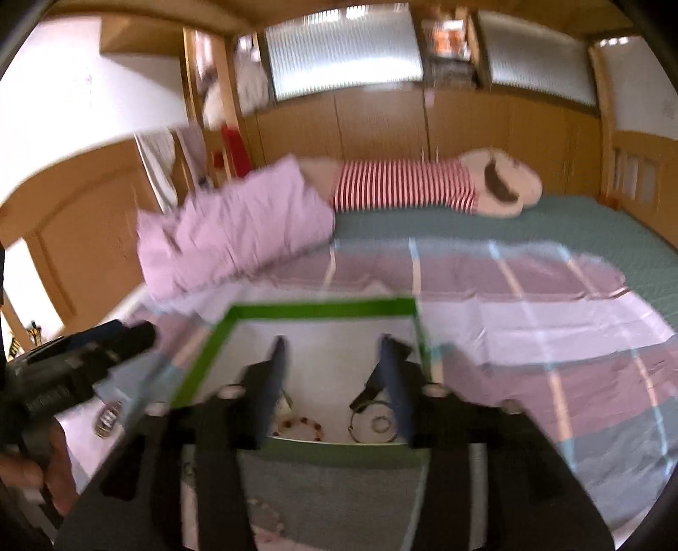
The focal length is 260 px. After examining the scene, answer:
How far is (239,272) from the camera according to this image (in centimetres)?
59.8

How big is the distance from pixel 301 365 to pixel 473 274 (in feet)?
1.207

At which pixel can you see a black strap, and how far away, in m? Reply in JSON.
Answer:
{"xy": [369, 392], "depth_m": 0.291}

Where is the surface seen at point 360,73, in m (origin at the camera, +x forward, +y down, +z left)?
(0.927, -0.929, -0.120)

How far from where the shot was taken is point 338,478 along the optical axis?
0.672 ft

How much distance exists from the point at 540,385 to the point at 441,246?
0.409 metres

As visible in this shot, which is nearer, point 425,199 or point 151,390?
point 151,390

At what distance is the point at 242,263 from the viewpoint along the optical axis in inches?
23.27

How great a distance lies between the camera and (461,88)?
811mm

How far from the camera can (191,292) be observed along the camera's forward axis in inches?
22.75

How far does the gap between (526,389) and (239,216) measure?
0.684 metres

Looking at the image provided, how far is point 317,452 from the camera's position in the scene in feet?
0.636

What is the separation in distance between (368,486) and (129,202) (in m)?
0.827

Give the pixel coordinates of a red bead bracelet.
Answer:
(297, 424)

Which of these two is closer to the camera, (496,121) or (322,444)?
(322,444)

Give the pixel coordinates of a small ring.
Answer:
[379, 423]

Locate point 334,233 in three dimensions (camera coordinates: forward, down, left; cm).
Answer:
(76.6, -12.7, -0.1)

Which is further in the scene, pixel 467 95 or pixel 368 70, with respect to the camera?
pixel 368 70

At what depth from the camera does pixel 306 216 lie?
65.2 cm

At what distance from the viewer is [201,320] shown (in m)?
0.475
